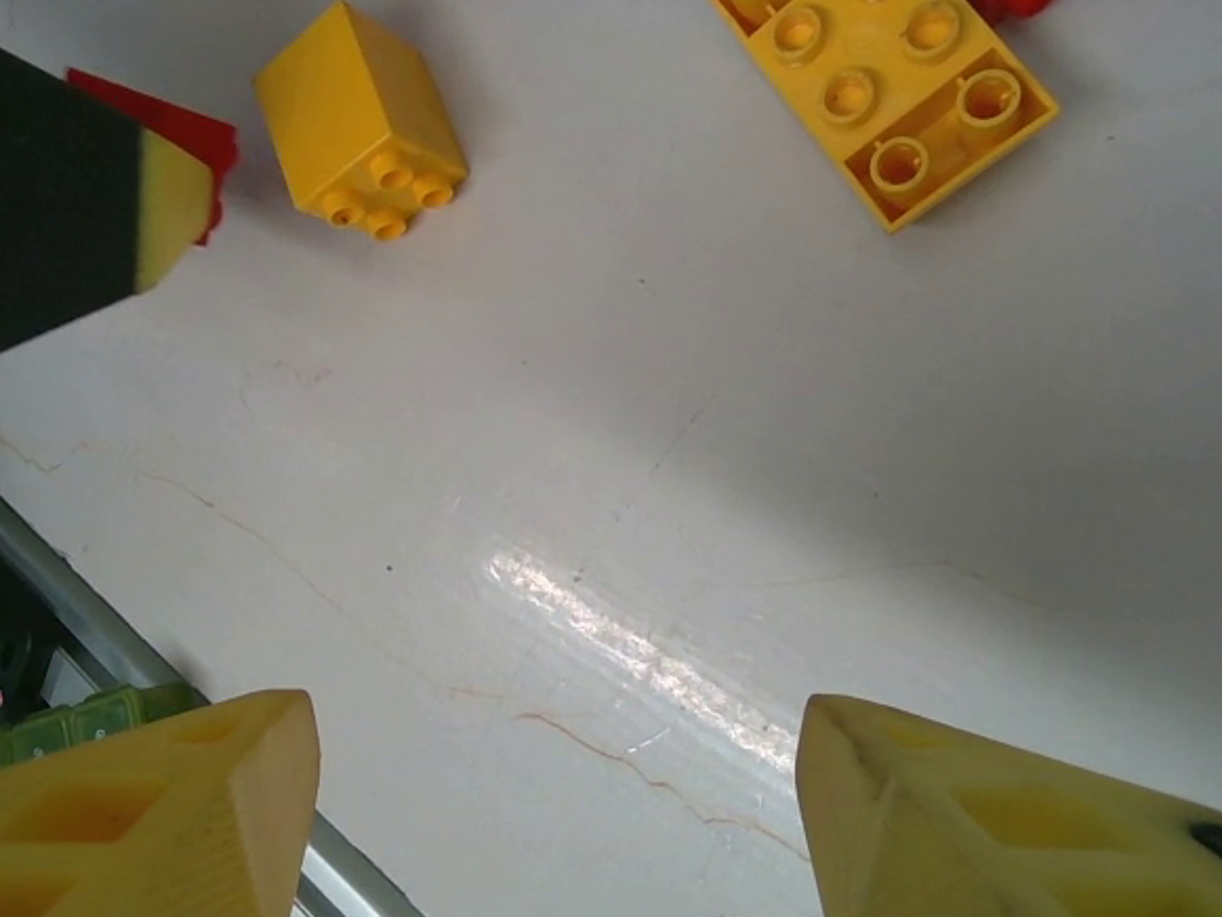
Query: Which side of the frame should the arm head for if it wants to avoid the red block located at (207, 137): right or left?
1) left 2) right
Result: 2
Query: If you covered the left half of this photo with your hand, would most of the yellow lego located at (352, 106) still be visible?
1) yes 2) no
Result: 2
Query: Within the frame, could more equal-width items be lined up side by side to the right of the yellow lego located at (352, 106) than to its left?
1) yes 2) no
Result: 1
